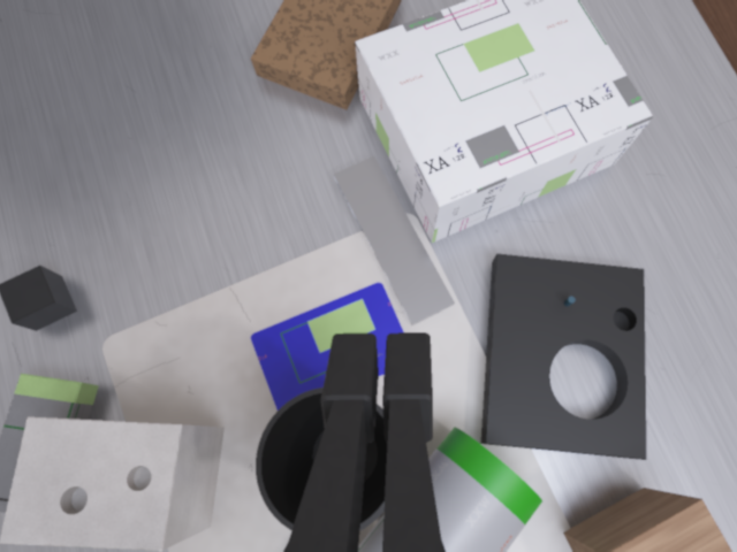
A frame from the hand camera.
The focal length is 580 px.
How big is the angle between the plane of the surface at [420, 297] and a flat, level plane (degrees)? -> 0°.
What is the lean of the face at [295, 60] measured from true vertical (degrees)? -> 90°.
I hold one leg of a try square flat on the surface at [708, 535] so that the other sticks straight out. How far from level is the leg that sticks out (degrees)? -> 90°.
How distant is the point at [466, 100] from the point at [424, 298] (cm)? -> 11.8cm.
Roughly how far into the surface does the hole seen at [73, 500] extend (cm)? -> 1.0cm.
